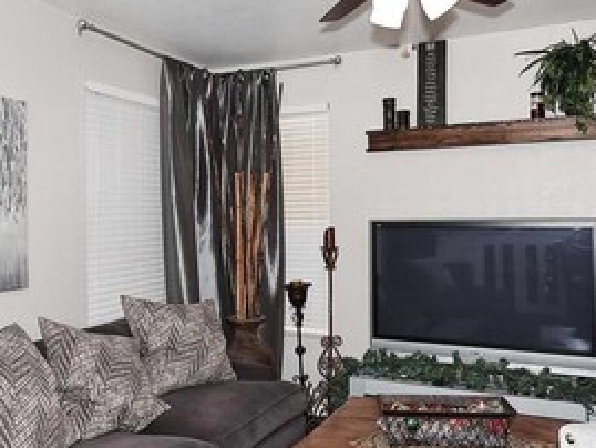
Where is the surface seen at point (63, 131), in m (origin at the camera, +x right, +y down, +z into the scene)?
(-1.33, -0.52, 3.59)

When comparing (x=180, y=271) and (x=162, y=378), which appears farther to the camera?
(x=180, y=271)

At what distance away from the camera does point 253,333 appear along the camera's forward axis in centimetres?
432

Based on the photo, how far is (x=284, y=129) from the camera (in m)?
4.91

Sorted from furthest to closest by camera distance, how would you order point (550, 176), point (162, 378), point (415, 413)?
point (550, 176)
point (162, 378)
point (415, 413)

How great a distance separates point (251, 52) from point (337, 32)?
0.71 m

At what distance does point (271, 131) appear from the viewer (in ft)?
15.7

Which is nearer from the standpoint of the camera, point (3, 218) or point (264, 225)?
point (3, 218)

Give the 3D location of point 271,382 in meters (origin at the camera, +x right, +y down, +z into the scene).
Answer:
(-0.16, 0.87, 3.62)

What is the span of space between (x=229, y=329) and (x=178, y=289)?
0.47 meters

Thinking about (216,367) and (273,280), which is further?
(273,280)

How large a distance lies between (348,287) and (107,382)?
2.21m

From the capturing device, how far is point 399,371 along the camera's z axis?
13.5 ft

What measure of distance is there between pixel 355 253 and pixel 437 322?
0.79 m

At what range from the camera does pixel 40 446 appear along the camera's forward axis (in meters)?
2.36

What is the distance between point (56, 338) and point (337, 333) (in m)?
2.32

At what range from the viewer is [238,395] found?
10.8ft

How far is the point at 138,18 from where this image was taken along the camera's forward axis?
3.76 metres

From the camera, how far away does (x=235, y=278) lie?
4.70 metres

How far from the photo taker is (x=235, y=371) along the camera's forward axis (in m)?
3.79

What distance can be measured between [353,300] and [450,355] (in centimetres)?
80

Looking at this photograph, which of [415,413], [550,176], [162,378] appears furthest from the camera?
[550,176]

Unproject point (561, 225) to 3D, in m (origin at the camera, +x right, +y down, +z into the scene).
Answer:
(1.49, 0.01, 3.89)
